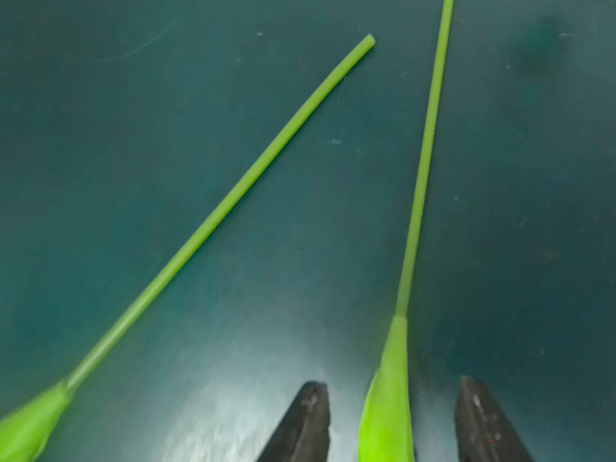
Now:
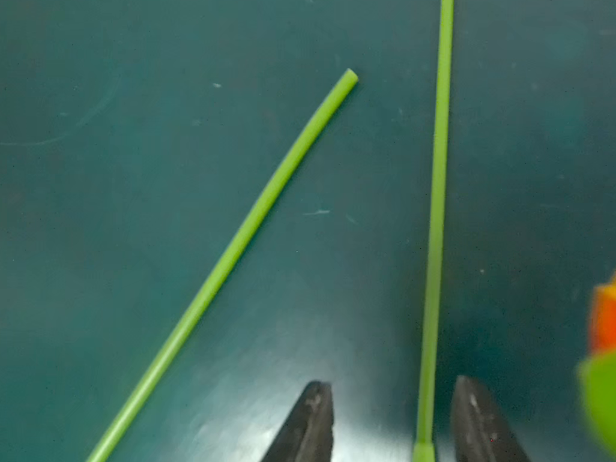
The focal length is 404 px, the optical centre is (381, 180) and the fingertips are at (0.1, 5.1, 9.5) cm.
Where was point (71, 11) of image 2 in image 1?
out of view
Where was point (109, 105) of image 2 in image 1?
[163, 37]
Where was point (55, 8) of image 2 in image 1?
out of view
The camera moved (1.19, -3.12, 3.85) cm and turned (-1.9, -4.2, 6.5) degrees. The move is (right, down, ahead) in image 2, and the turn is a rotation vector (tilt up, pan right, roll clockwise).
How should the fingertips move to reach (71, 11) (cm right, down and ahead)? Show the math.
Match in image 1: out of view, so can't triangulate
Estimated depth ≈ 17.1 cm
Right of the camera ≈ -13.2 cm
Down from the camera ≈ -6.7 cm
From the fingertips = (right, down, depth) − fingertips = (-13.2, -6.7, 17.1) − (0.1, 5.1, 9.5) = (-13.3, -11.8, 7.6) cm
Is that point where the fingertips would close? no
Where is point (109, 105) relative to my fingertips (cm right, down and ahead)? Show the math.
Match in image 1: (163, 37)
Lens distortion: small
With the camera's turn undone = (163, 37) rotated by (1.9, 4.2, -6.5) degrees = (183, 51)
Shift in x = 183 − 109 = 74 px
Pixels from centre = 183 − 381 = -198 px
Depth = (focal length × move right − pixels from centre × move ahead) / shift = (404 × 1.19 − (-198) × 3.85) / 74 = (480.76 − (-762.3)) / 74 = 1243.06 / 74 = 16.8 cm
Right of the camera ≈ -11.4 cm
Down from the camera ≈ -2.9 cm
From the fingertips = (right, down, depth) − fingertips = (-11.4, -2.9, 16.8) − (0.1, 5.1, 9.5) = (-11.5, -8.0, 7.3) cm
Is that point where the fingertips would close? no
